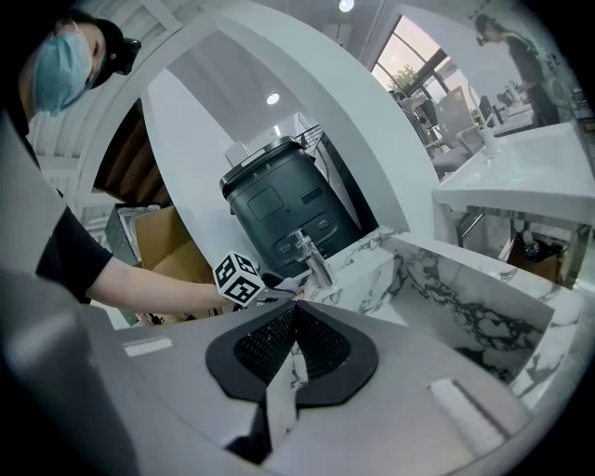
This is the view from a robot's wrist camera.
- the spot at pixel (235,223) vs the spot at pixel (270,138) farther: The spot at pixel (270,138)
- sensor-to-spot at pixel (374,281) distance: 0.309 m
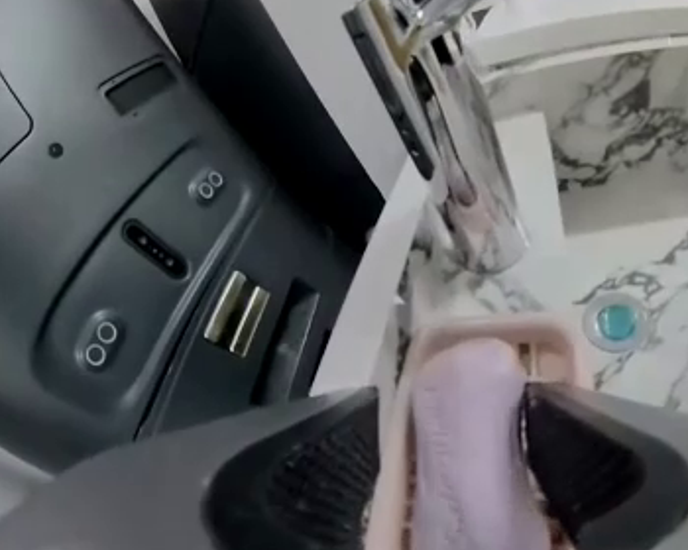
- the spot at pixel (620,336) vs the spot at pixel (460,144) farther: The spot at pixel (620,336)
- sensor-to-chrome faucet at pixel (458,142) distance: 0.114 m
